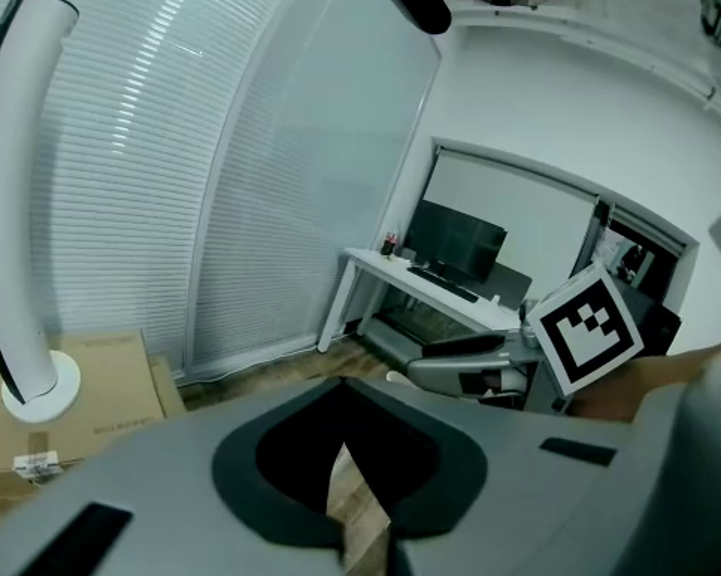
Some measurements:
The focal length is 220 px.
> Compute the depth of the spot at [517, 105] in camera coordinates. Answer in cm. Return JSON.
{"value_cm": 117.0}
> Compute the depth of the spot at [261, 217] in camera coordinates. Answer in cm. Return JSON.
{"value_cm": 85.0}
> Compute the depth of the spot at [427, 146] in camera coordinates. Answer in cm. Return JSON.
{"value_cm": 157.4}
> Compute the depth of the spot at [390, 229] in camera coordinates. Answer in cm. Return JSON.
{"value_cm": 170.8}
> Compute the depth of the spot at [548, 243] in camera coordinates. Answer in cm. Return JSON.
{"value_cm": 134.5}
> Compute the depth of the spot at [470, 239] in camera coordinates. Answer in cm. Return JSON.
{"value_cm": 133.6}
